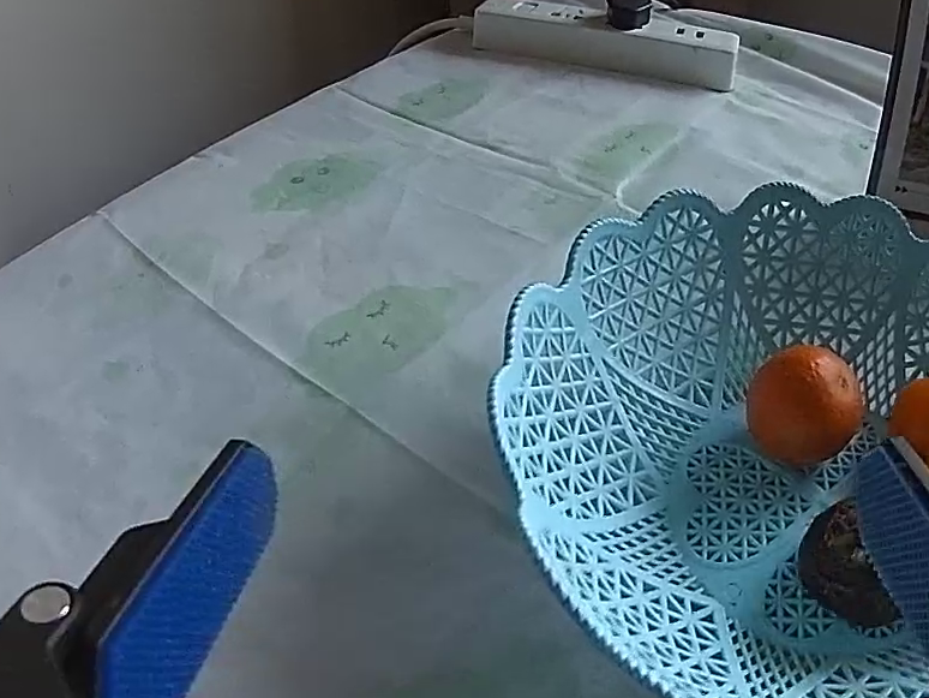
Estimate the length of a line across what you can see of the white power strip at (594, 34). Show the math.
Real span ≈ 18.8 cm
Edges: (474, 14), (736, 59)
Apparent span = √((736 - 474)² + (59 - 14)²) = 266 px
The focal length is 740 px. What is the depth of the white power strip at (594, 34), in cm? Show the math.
Depth = focal length · real span / apparent span = 740 · 18.8 / 266 = 52.3 cm
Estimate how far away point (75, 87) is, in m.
0.545
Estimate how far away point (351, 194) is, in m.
0.354
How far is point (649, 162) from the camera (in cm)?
39.1
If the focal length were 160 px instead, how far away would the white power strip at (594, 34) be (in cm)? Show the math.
Depth = focal length · real span / apparent span = 160 · 18.8 / 266 = 11.3 cm
